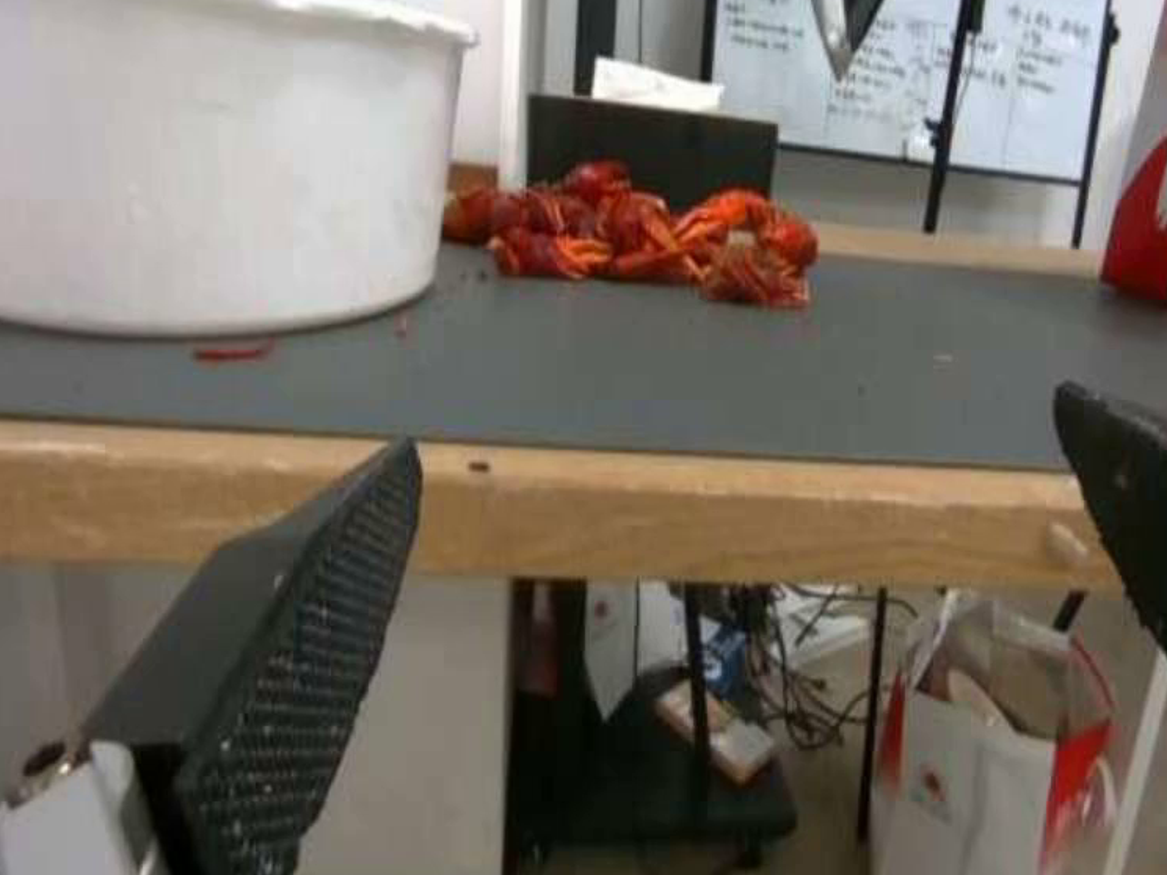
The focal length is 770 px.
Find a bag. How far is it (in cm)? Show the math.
Pixel: (992, 772)
Opposite edges: (879, 749), (1105, 749)
Size in the image = 1105 - 879 = 226 px
Actual size ≈ 28.9 cm
Distance = focal length · actual size / size in the image = 770 · 28.9 / 226 = 98.5 cm
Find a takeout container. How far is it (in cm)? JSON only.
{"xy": [165, 148], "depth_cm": 23.5}
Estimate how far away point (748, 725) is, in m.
1.279
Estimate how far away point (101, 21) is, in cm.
21.8
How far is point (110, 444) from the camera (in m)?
0.187
